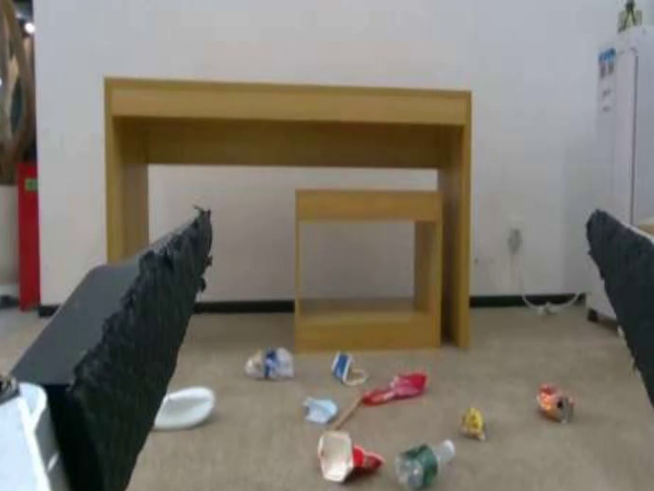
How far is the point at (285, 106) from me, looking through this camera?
171.7 centimetres
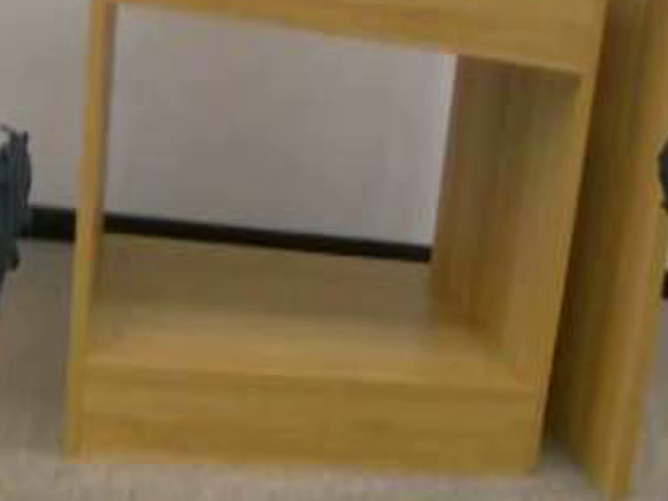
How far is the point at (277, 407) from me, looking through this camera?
90.8 centimetres
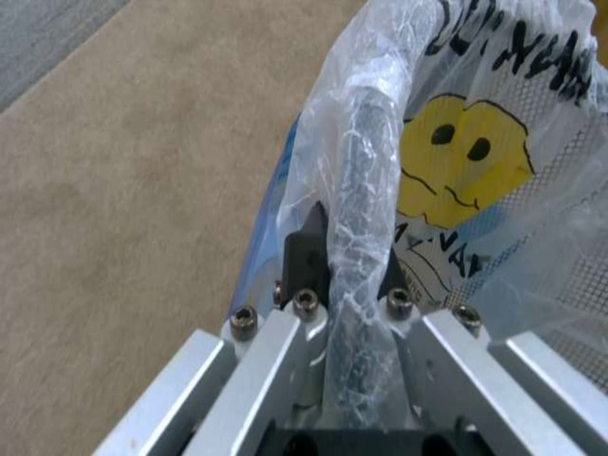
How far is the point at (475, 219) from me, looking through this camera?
21.3 centimetres
